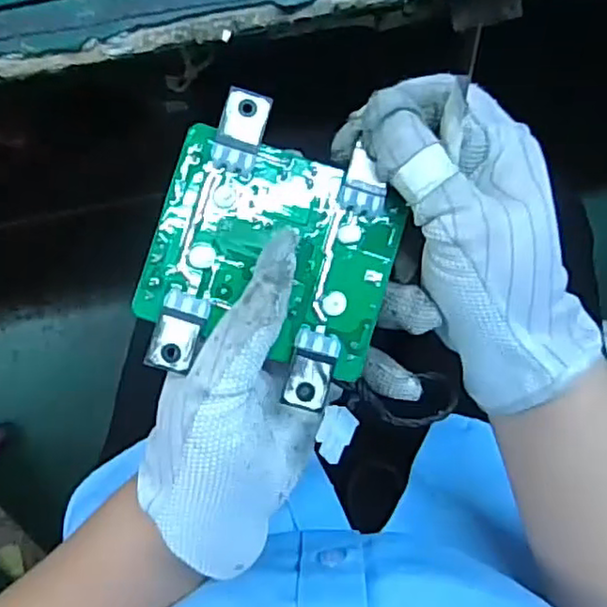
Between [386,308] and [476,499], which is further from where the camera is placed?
[476,499]

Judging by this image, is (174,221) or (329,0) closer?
(174,221)

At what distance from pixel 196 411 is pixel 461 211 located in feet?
0.359

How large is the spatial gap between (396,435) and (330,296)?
0.213m

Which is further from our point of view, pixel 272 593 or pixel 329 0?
pixel 329 0

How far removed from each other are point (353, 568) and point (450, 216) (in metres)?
0.159

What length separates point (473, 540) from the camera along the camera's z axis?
37.4cm

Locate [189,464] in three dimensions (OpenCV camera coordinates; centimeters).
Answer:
(-3.8, 5.4, 21.9)

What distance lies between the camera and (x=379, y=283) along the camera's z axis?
0.788 ft

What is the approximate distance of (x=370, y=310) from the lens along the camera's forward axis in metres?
0.240

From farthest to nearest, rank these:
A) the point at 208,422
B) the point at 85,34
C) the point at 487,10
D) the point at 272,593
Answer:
1. the point at 487,10
2. the point at 85,34
3. the point at 272,593
4. the point at 208,422

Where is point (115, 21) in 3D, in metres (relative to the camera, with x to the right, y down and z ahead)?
(-0.093, -0.139, 0.325)

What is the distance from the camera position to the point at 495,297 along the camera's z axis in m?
0.231

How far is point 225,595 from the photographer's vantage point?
26.5cm

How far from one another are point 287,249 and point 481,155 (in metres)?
0.079

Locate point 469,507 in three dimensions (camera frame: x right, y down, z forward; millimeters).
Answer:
(100, 123, 395)

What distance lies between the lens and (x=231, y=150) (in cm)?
23.1

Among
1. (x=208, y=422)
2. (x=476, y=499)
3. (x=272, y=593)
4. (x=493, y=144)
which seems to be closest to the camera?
(x=208, y=422)

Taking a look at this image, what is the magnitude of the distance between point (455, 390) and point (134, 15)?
23.6 centimetres

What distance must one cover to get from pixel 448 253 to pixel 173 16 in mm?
197

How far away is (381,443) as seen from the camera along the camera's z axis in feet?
1.364

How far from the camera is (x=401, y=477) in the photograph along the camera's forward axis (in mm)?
394

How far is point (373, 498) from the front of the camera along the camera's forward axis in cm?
38.0
